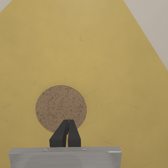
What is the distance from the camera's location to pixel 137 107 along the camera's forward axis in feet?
0.595

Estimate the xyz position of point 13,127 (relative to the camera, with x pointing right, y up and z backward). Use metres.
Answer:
(-0.129, -0.080, -0.163)

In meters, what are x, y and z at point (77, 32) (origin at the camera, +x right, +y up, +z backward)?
(-0.011, 0.079, -0.147)

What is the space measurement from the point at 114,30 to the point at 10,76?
180 millimetres

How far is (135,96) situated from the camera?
177 mm

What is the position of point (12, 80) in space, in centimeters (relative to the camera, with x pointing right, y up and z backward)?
(-11.8, 0.7, -14.8)

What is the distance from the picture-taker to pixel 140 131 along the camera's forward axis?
19.1 centimetres

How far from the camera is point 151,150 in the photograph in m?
0.201

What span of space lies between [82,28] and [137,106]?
159 mm

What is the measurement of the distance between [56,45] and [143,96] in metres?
0.168

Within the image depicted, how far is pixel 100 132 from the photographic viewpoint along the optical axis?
0.600 feet

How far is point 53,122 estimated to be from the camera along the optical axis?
16.5 centimetres

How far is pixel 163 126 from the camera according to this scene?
0.637ft

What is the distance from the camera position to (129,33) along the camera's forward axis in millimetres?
157

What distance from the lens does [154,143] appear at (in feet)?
0.654
